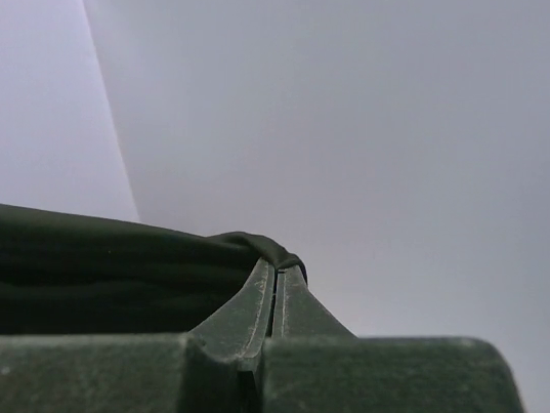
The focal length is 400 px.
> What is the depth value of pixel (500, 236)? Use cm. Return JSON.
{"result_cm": 68}
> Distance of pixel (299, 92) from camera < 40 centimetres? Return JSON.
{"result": false}
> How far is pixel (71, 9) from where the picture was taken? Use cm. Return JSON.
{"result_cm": 93}
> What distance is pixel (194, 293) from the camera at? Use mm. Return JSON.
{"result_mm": 184}
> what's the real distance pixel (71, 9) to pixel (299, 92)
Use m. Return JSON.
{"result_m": 0.58}
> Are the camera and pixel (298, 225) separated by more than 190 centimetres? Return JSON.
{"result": false}
